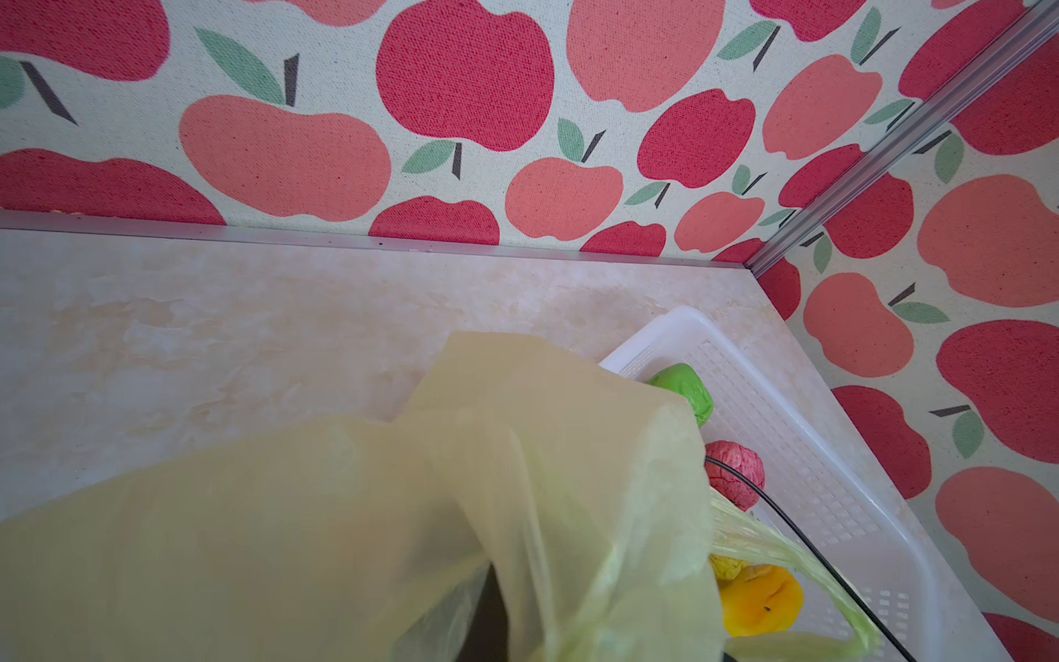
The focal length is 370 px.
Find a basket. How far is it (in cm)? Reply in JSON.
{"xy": [858, 534], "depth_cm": 40.2}
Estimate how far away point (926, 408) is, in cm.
59.9
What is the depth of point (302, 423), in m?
0.331
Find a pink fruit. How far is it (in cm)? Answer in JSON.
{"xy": [292, 164], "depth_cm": 39.4}
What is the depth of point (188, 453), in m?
0.291
